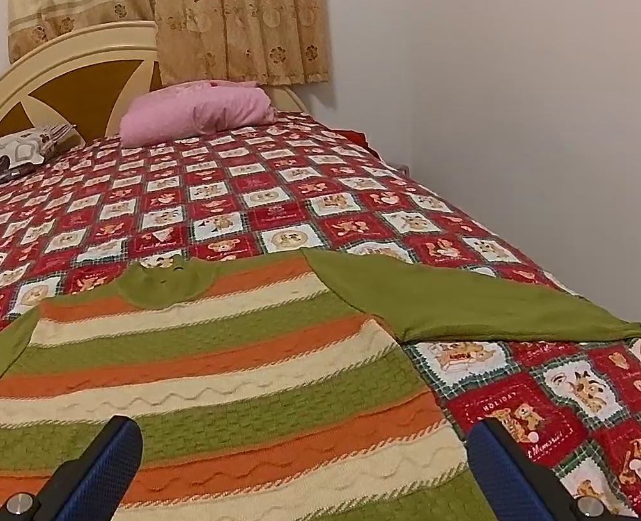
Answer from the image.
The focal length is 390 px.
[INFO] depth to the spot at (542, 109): 1.217 m.
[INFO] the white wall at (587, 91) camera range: 0.996 m.
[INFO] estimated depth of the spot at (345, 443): 0.250 m.
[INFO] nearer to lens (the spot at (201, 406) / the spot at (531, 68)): The spot at (201, 406).
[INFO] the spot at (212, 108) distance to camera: 1.224 m.
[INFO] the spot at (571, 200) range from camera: 1.201 m.
